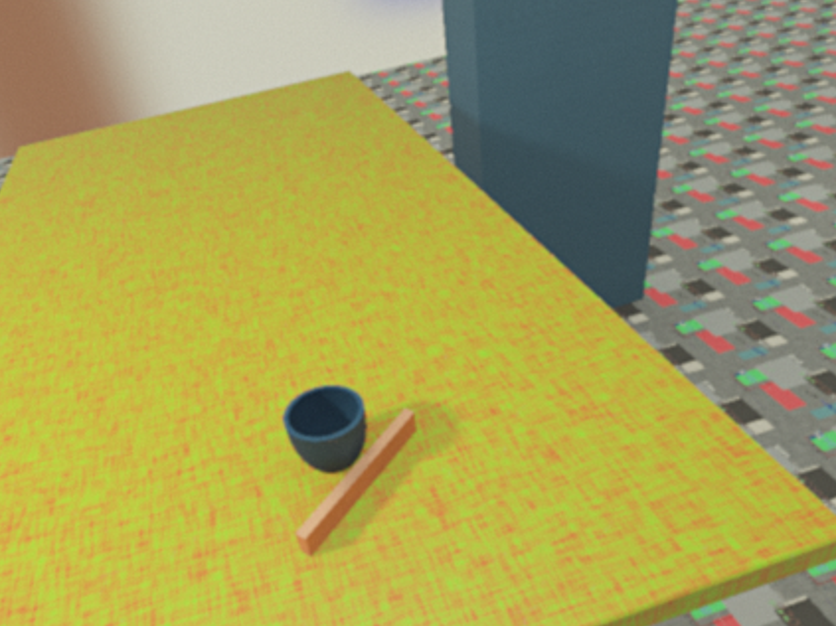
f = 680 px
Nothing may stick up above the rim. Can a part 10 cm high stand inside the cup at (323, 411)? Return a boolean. False
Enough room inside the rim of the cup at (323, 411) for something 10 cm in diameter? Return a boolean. False
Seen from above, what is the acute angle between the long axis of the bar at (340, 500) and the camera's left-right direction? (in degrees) 58°.
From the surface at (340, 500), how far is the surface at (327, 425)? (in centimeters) 10 cm.
